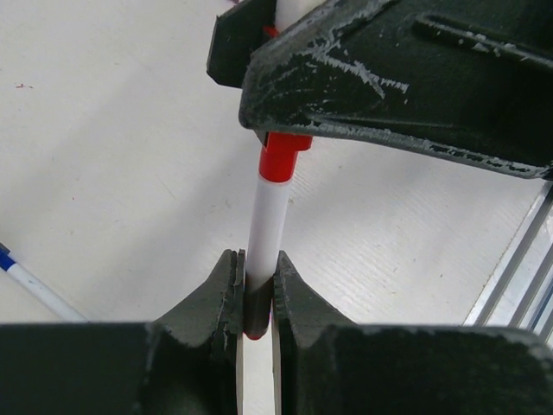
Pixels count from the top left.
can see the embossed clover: No.
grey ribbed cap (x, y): Can't see any grey ribbed cap.
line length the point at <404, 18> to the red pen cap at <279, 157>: 1.5 inches.
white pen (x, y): <269, 220>
